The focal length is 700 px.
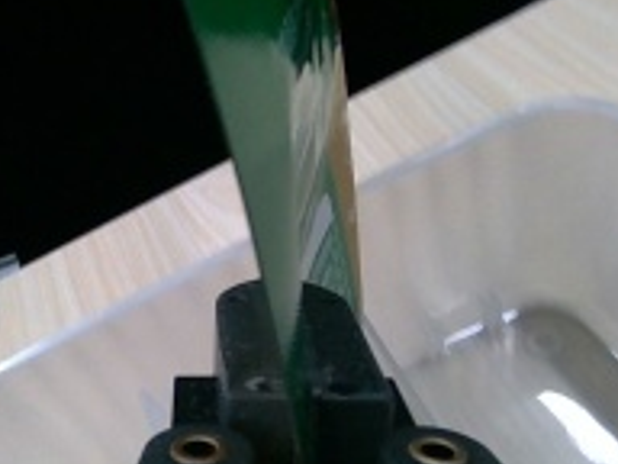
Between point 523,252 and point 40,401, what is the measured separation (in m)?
0.18

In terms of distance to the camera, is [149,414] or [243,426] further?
[149,414]

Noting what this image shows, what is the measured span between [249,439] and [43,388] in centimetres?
16.6

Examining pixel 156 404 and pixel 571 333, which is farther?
pixel 571 333

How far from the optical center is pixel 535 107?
23.7 cm

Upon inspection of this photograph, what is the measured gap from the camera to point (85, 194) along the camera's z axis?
36.32 inches

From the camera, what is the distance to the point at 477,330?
0.29 m

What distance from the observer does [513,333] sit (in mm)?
283

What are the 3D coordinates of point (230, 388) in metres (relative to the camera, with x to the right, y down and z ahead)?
(-0.009, 0.018, 0.077)

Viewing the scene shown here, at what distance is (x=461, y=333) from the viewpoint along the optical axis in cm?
28.6

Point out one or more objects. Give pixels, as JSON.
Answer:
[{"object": "pouch", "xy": [271, 104]}]

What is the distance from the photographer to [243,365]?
0.08m

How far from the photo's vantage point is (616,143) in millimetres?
231

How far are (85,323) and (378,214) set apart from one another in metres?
0.10

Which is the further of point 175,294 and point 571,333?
point 571,333

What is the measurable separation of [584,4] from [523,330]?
220mm

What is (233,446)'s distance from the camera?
7.0 centimetres

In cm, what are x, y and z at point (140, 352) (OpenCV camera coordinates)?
(-5.7, 4.1, 22.8)
